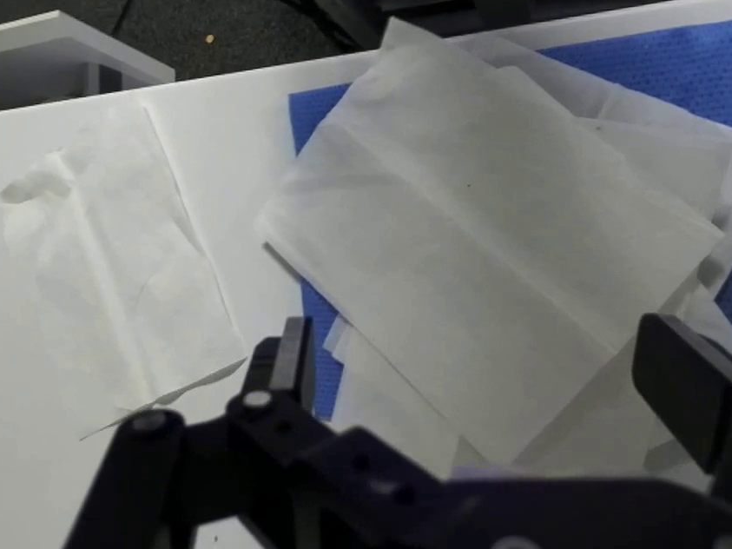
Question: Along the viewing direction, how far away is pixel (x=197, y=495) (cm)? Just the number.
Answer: 10.9

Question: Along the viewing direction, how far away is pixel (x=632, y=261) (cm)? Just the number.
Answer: 28.7

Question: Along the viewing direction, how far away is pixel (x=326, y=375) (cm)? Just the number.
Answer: 35.0

